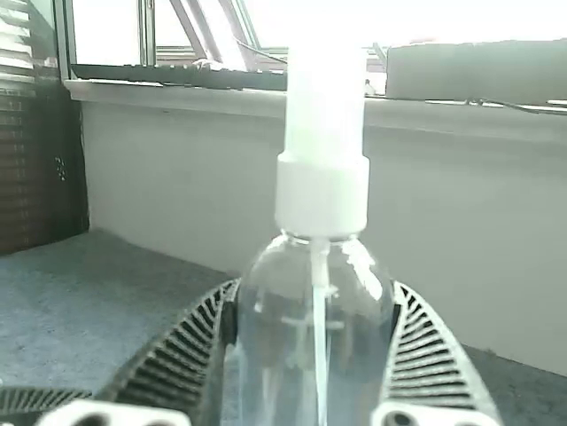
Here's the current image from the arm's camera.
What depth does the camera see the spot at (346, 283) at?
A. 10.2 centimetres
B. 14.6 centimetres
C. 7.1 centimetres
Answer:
A
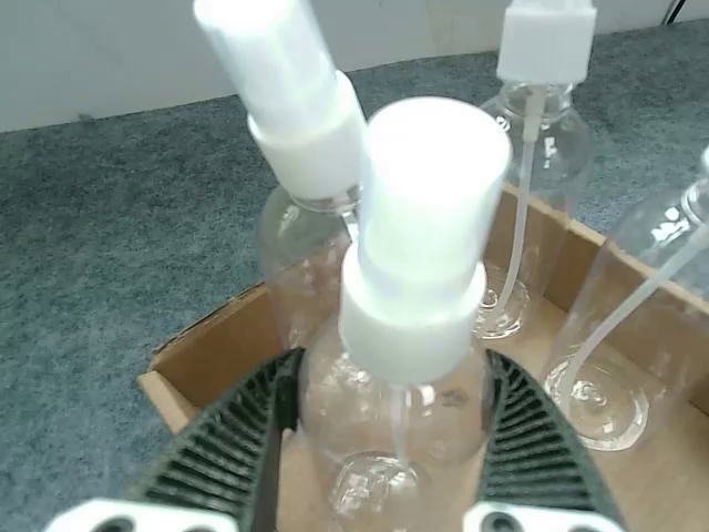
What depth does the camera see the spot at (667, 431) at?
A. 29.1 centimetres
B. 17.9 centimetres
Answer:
B
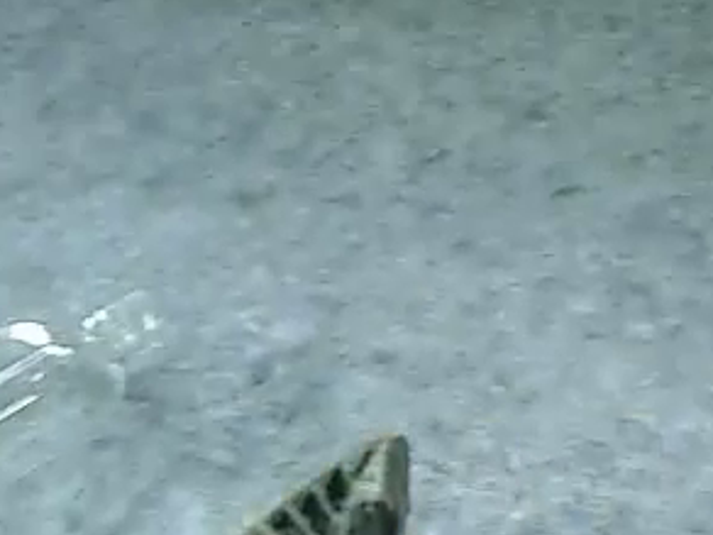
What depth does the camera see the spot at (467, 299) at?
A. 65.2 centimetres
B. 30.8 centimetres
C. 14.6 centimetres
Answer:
B
